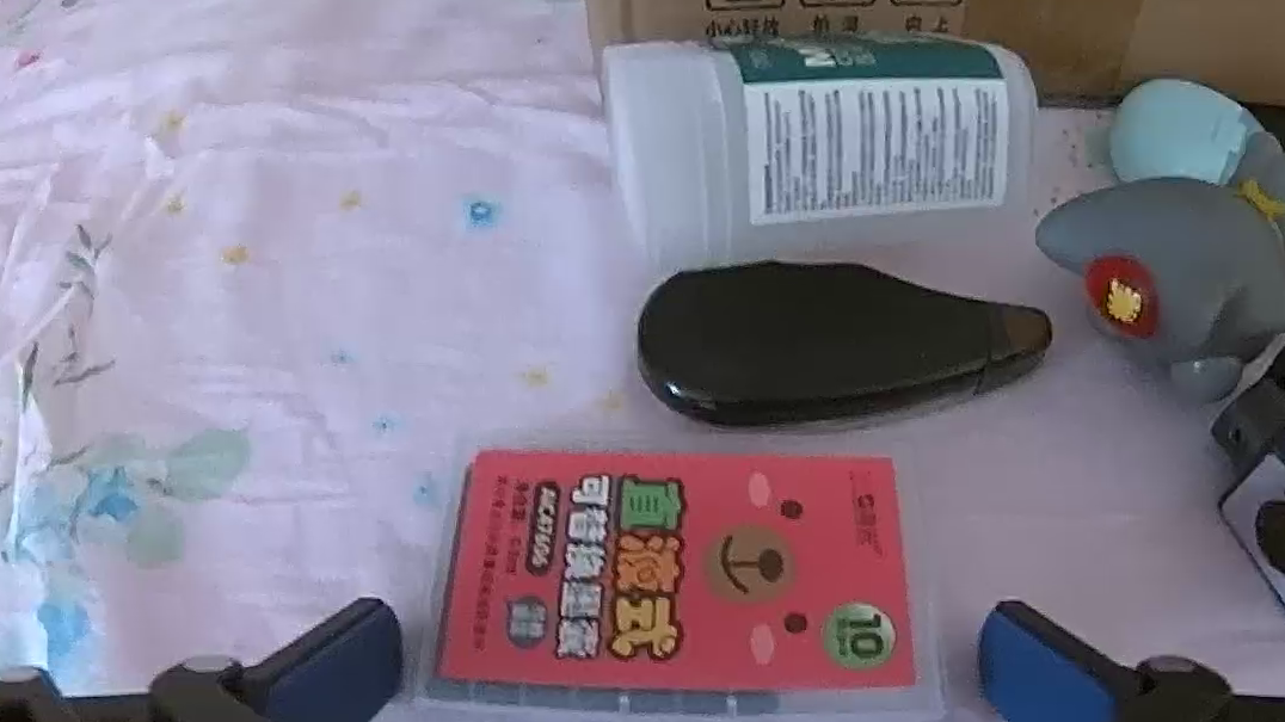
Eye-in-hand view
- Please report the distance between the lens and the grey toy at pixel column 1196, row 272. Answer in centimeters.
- It's roughly 15 centimeters from the lens.
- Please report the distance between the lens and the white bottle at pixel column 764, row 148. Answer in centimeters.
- It's roughly 16 centimeters from the lens.
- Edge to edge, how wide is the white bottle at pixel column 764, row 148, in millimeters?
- Looks like 43 millimeters.
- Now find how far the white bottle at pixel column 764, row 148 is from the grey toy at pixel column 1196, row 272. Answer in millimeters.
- 87 millimeters or so.
